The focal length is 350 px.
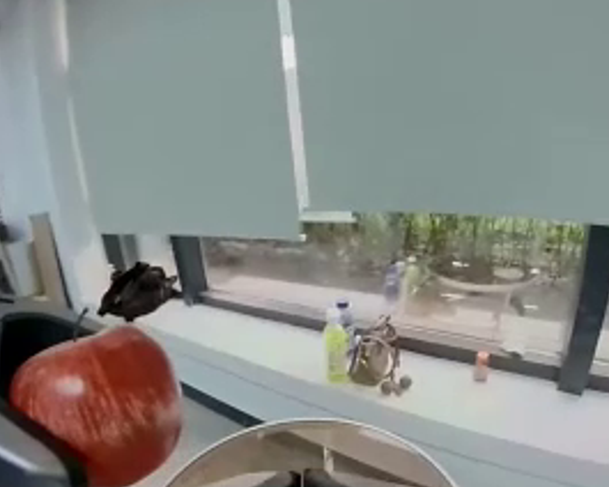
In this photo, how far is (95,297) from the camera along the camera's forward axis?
8.304 ft

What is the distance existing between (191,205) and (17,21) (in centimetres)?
248.9

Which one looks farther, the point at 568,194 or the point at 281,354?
the point at 281,354

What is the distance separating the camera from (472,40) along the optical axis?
85.0 cm

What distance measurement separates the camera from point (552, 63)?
2.462ft

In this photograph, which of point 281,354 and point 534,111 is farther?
point 281,354

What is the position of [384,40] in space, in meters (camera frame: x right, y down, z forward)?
(0.239, -0.614, 0.985)

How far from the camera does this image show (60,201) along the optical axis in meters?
2.30

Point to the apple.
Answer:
[95, 400]

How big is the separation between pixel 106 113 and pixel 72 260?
1171 millimetres

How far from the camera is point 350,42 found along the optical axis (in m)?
1.04

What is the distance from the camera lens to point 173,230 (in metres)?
1.83

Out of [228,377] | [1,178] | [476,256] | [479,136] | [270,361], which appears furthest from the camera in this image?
[1,178]

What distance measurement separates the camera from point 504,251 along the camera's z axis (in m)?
1.10

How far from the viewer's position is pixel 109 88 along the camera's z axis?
1891mm

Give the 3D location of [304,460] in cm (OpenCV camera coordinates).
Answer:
(0.2, 52.4, 74.0)

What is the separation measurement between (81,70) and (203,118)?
4.522 feet

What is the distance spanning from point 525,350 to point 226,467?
103.4 cm
